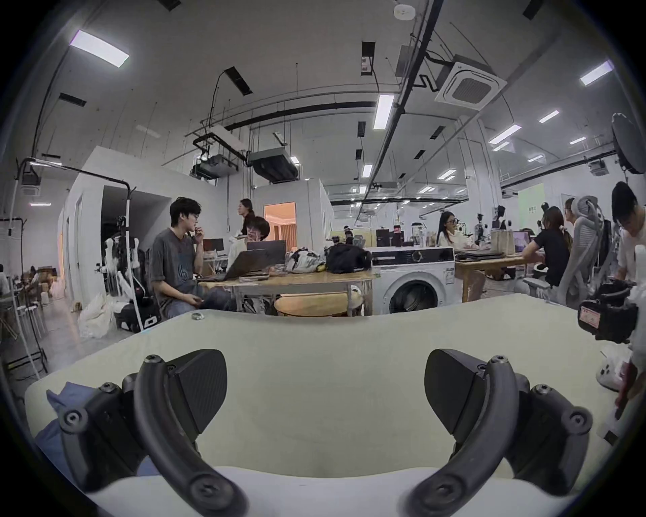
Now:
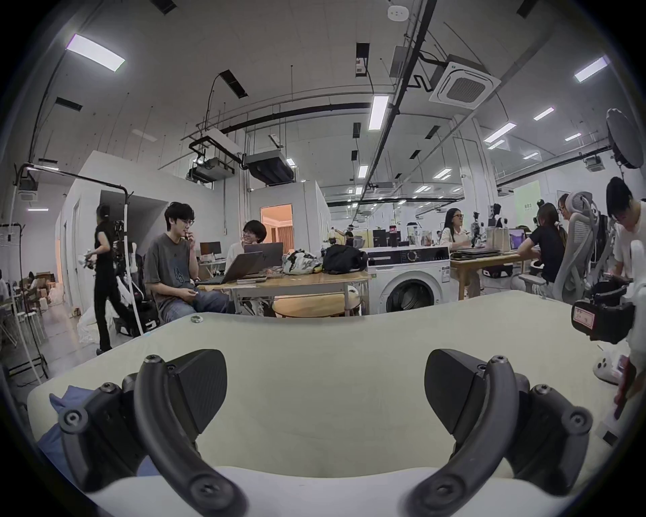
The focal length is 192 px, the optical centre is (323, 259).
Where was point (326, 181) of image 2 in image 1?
[330, 179]
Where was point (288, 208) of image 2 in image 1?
[291, 206]
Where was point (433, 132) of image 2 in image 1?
[438, 132]
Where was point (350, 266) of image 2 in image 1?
[354, 266]
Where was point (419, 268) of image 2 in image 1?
[423, 268]
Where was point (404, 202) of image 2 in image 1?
[408, 202]
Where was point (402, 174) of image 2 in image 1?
[406, 174]
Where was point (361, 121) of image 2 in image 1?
[366, 119]
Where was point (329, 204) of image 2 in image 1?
[333, 203]
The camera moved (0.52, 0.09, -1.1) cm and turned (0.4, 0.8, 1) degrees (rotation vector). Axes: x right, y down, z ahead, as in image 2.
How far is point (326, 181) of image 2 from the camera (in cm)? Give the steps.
Match in image 1: (330, 179)
Lens distortion: small
Without the rotation = (330, 179) rotated by (-0.4, -0.8, -1) degrees = (326, 181)
Shift in x = 326 − 326 = 0 px, too small to triangulate
Estimated depth ≈ 787.4 cm
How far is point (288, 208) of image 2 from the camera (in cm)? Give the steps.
Match in image 1: (291, 206)
Lens distortion: small
Without the rotation = (291, 206) rotated by (-0.4, -0.8, -1) degrees = (287, 208)
Shift in x = 287 − 288 = -1 px, too small to triangulate
Estimated depth ≈ 613.7 cm
